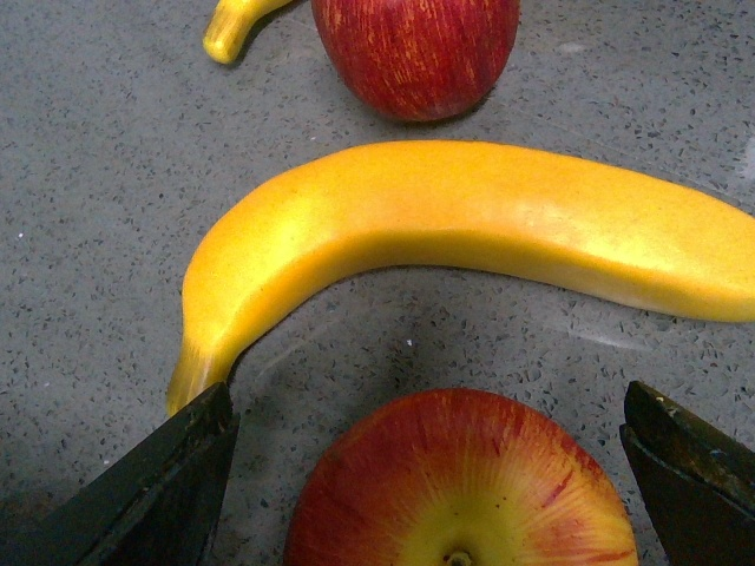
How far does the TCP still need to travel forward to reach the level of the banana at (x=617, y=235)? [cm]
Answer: Around 4.4 cm forward.
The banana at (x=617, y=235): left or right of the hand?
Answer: Confirmed: right.
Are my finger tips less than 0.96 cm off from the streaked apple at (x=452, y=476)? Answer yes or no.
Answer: No.
